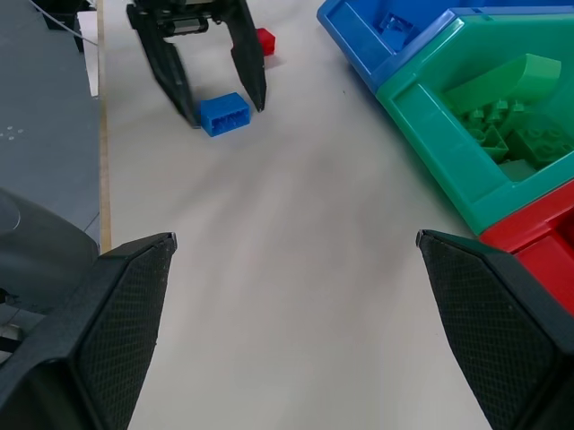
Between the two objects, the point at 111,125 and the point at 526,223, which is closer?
the point at 526,223

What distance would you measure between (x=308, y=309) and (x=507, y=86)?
180 millimetres

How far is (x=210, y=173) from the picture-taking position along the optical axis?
0.233m

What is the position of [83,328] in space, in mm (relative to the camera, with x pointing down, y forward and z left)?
(19, 57, 32)

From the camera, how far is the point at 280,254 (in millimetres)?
200

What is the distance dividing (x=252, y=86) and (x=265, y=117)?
0.025 metres

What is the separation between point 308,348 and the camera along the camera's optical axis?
16.9 cm

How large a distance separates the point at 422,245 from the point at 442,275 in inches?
0.57

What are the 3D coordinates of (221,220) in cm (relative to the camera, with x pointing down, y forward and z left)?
(0.4, 21.1, 3.6)

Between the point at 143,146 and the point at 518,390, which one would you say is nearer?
the point at 518,390

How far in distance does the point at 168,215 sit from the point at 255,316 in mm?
81

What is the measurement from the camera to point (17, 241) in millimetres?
338

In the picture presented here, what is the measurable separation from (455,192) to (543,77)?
8.5cm

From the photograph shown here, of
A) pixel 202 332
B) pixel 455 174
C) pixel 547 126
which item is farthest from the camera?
pixel 547 126

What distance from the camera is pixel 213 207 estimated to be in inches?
8.51

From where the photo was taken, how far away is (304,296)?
185mm

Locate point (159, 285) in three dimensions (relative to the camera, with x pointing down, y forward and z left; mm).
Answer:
(18, 90, 31)

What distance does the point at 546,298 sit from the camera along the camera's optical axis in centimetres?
6.5

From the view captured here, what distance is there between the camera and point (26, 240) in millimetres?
349

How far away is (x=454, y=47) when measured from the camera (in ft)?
0.754

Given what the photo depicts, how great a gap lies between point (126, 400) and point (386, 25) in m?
0.361

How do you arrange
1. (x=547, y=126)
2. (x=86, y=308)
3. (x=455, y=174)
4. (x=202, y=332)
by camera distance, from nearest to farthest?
(x=86, y=308) → (x=202, y=332) → (x=455, y=174) → (x=547, y=126)

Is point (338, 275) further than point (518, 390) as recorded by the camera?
Yes
